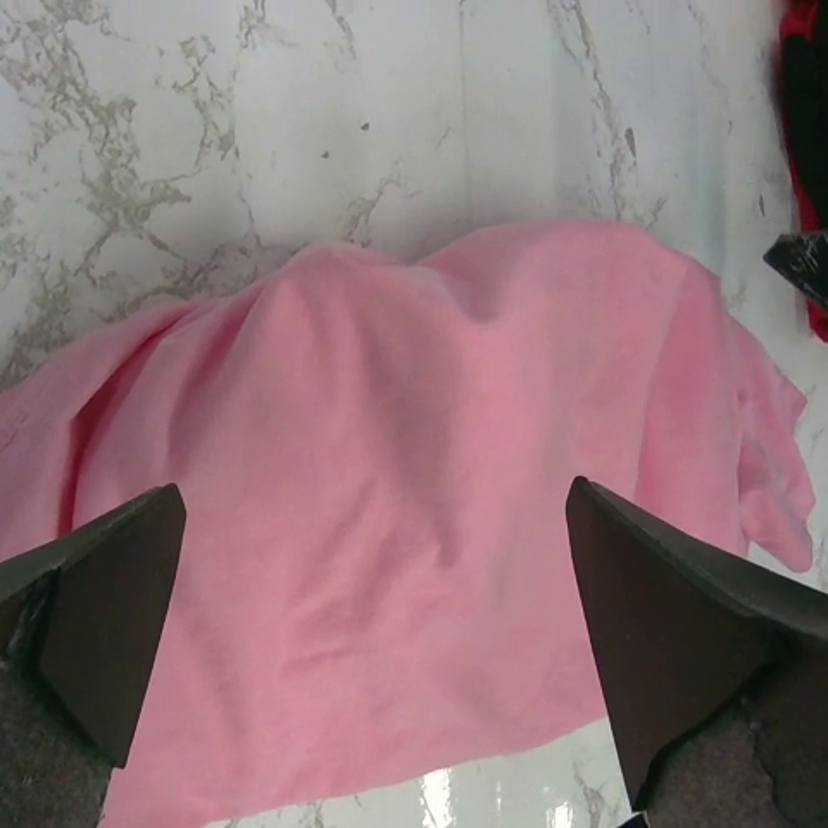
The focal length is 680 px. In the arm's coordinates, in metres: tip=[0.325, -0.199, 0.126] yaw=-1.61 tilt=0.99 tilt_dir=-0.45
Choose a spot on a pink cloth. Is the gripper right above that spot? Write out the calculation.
Pink cloth: pixel (375, 426)
Where the gripper would land: (252, 475)
Gap right in the image ≈ 0.040 m
Gap up in the image ≈ 0.015 m
Image right, in the arm's axes = (cos(yaw), sin(yaw)) = (cos(-1.61), sin(-1.61)) = (-0.039, -0.999)
Image up, in the arm's axes = (-sin(yaw), cos(yaw)) = (0.999, -0.039)
Move = gap right × image right + gap up × image up = 0.040 × (-0.039, -0.999) + 0.015 × (0.999, -0.039) = (0.013, -0.041) m
Target = tip + move = (0.325, -0.199) + (0.013, -0.041) = (0.338, -0.240) m
Length of the move = √(0.013² + (-0.041)²) = 0.043 m
Lined up (within 0.02 m)? 0.043 ≥ 0.02, so no
